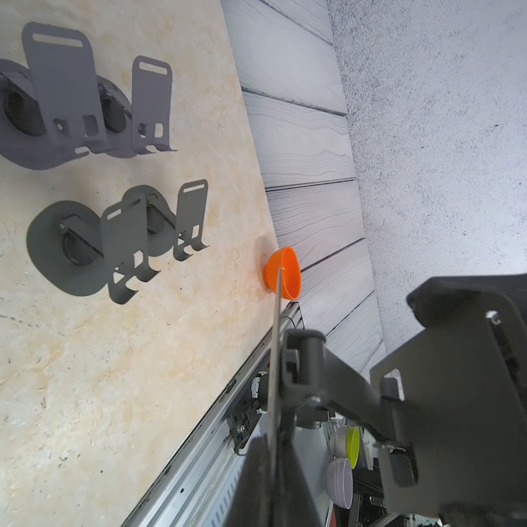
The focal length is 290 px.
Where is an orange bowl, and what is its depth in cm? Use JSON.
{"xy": [284, 258], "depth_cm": 62.3}
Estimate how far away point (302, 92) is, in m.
0.640
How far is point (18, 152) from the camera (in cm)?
24.1
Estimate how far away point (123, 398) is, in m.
0.306
